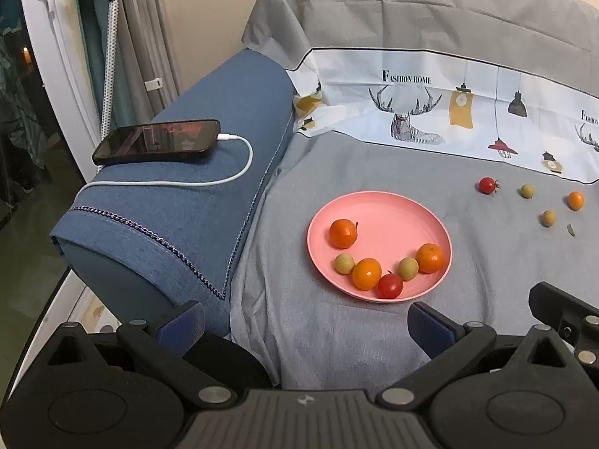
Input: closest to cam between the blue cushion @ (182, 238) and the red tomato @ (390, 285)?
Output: The nearer one is the blue cushion.
